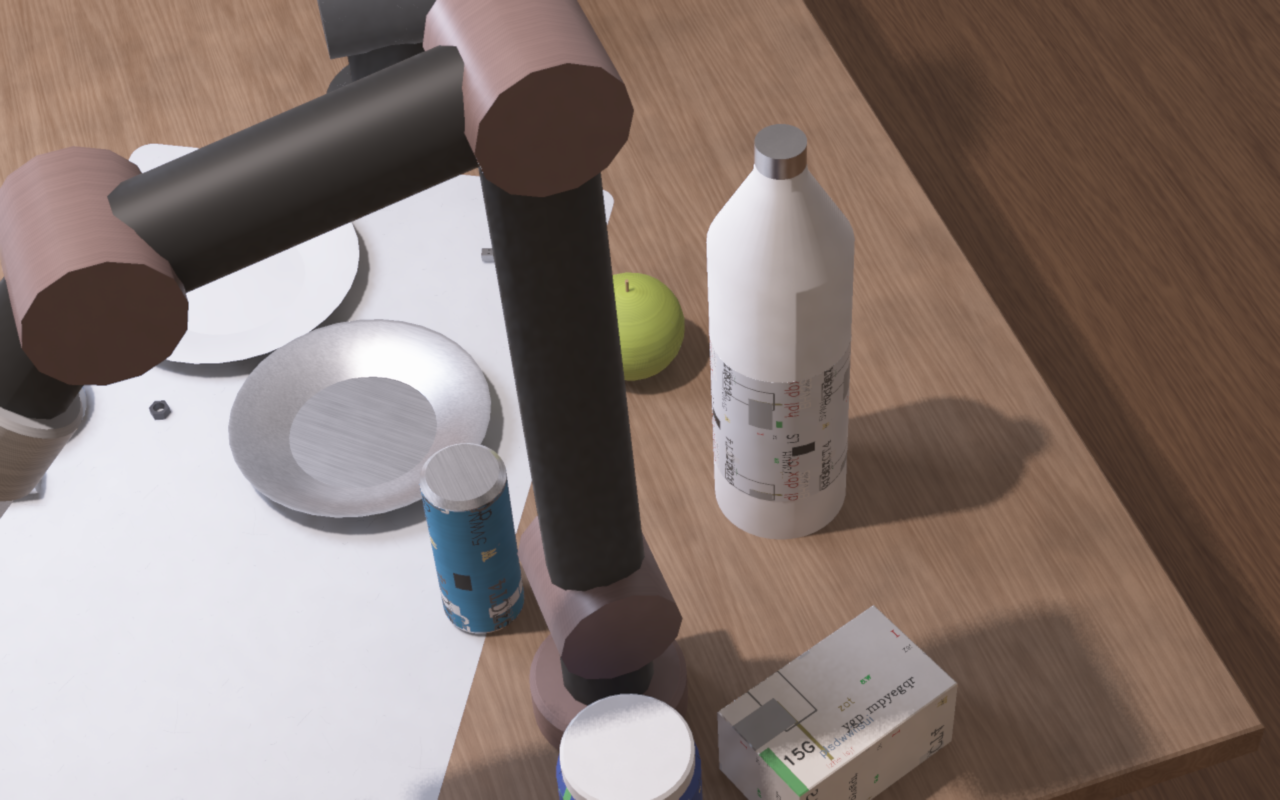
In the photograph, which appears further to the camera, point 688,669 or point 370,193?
point 688,669

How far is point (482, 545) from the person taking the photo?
1337 millimetres

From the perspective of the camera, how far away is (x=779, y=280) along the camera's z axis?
1272 mm

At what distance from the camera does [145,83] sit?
1791 millimetres

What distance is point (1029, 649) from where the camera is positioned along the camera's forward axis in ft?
4.529

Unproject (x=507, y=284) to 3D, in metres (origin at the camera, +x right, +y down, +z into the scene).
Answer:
(-0.064, -0.056, 1.062)

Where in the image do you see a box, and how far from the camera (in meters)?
(839, 718), 1.278 meters

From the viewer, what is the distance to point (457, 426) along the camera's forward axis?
151.2cm

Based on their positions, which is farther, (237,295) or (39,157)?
(237,295)

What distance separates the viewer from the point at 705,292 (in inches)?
63.10

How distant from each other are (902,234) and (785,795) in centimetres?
52.3

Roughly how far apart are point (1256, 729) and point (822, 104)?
634 millimetres

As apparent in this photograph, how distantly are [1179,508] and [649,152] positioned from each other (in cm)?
98.1

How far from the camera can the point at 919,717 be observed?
1286 mm

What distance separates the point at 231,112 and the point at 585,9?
0.306 metres

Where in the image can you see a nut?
[158,406]

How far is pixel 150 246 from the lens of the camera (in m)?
0.958

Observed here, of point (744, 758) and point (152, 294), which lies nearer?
point (152, 294)

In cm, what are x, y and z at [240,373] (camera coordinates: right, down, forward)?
(-28.7, -1.9, 157.0)
